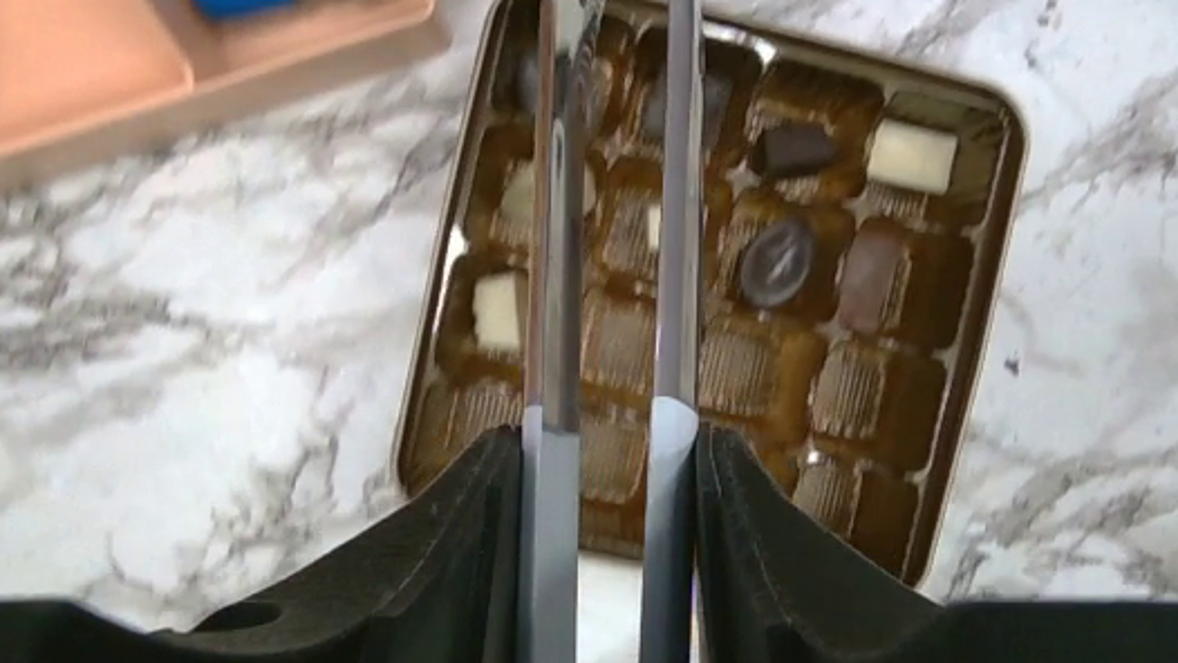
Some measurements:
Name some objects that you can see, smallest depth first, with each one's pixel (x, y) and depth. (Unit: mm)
- white chocolate piece: [518, 195], 302 mm
- dark chocolate piece: [791, 148], 305 mm
- dark chocolate piece: [778, 263], 307 mm
- white chocolate piece: [496, 299], 310 mm
- dark chocolate piece: [872, 265], 312 mm
- white chocolate piece: [905, 155], 321 mm

